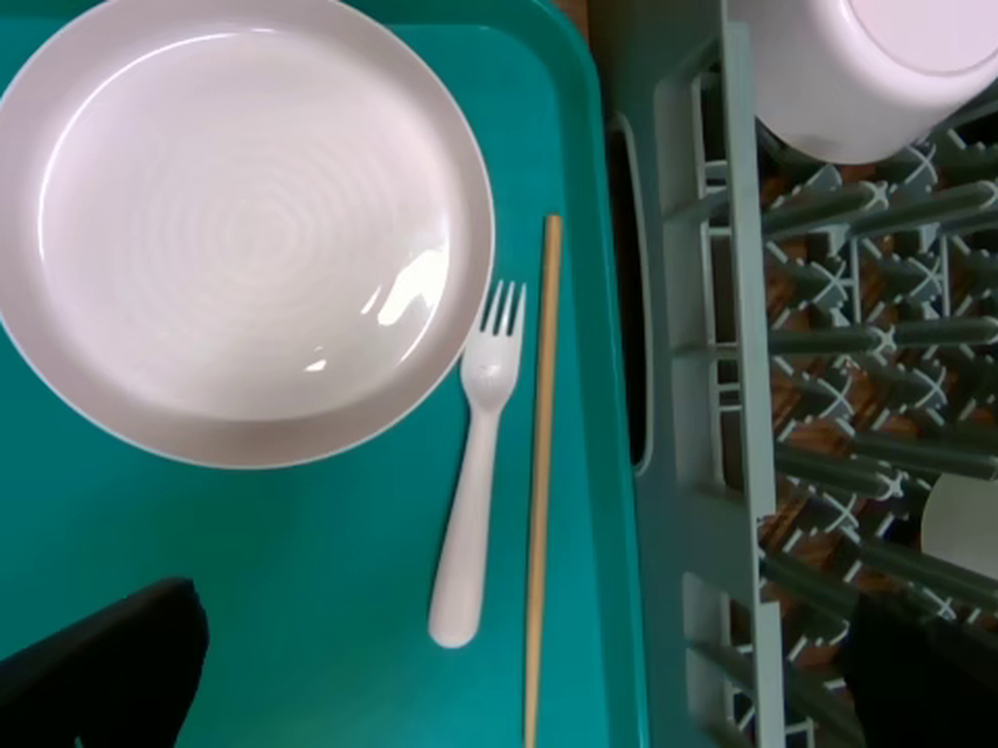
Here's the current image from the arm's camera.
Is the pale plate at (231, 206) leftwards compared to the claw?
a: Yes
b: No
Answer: a: Yes
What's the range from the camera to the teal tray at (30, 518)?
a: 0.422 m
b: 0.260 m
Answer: b: 0.260 m
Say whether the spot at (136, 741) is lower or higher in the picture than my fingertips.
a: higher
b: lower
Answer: b: lower
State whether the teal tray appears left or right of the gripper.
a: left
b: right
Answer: a: left
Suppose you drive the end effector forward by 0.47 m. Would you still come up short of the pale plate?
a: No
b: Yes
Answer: a: No
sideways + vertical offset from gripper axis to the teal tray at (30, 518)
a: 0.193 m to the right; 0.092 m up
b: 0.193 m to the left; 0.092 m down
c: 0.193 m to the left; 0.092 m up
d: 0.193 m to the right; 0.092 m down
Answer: b: 0.193 m to the left; 0.092 m down
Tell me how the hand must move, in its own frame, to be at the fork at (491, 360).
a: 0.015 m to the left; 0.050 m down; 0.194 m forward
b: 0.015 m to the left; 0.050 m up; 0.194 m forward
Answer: a: 0.015 m to the left; 0.050 m down; 0.194 m forward
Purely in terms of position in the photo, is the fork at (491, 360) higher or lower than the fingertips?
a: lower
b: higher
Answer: b: higher
